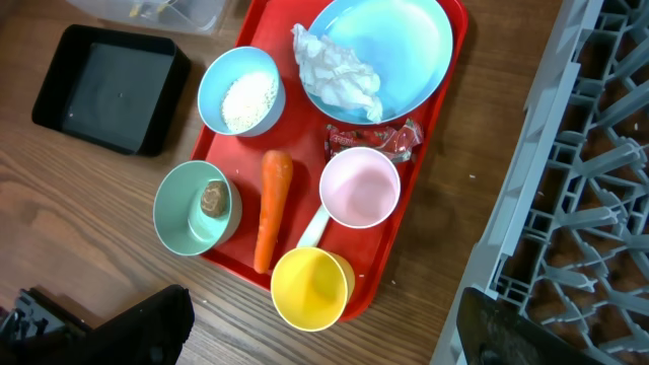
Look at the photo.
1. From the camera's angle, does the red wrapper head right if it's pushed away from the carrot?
yes
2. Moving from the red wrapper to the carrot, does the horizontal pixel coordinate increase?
no
